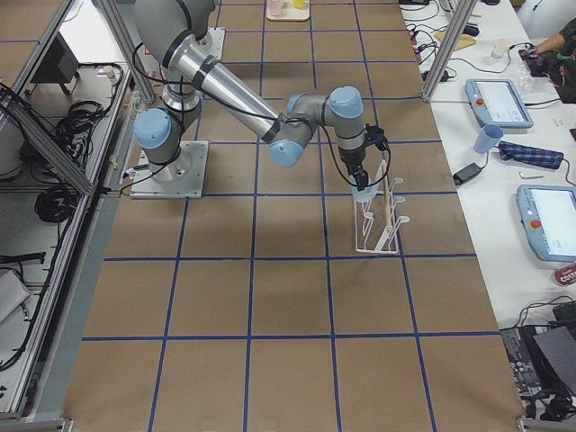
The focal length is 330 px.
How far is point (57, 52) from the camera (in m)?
2.13
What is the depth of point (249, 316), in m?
0.97
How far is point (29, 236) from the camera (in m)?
1.84
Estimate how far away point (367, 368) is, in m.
0.90
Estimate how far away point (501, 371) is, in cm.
89.3
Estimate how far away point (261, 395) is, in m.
0.87
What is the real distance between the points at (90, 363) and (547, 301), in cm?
137.4
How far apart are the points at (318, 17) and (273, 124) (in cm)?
124.4
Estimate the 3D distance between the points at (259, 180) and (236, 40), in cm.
84.2
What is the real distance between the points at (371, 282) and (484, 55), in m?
1.41
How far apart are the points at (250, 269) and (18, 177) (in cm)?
183.7
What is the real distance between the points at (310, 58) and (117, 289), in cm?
125.6
